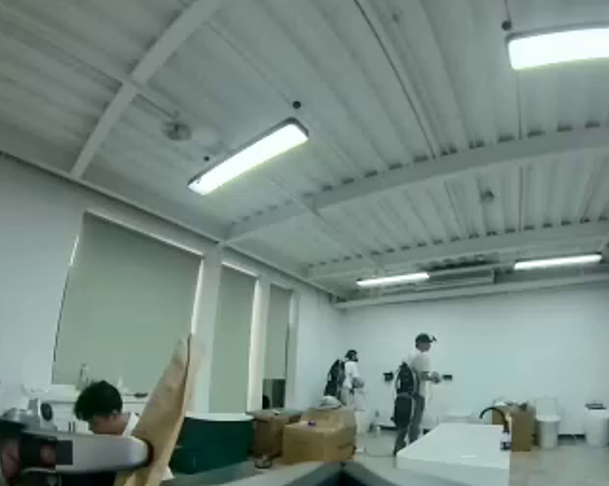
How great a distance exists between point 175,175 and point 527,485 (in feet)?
16.598

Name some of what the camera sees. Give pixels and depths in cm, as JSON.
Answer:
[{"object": "pouch", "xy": [165, 419], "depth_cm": 21.1}]

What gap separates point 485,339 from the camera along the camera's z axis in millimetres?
4311

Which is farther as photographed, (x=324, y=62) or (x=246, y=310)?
(x=246, y=310)

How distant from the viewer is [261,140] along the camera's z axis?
204.9 cm

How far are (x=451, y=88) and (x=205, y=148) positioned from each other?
82.10 inches

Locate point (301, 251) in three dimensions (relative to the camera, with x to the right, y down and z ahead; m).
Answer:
(-0.050, 0.137, 4.794)

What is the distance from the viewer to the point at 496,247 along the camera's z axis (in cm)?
345.0

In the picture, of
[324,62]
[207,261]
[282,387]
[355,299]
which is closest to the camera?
[324,62]

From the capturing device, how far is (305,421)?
321.0 cm

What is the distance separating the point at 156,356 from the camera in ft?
10.451

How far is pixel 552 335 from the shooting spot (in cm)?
363.4

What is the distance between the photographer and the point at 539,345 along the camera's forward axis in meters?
3.713

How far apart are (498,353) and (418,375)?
202.4cm

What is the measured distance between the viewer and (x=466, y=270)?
424.6cm

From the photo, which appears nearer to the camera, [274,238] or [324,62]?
[324,62]

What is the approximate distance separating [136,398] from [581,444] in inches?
234.16

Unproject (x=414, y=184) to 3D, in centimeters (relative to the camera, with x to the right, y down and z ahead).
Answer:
(98.6, -56.0, 255.6)
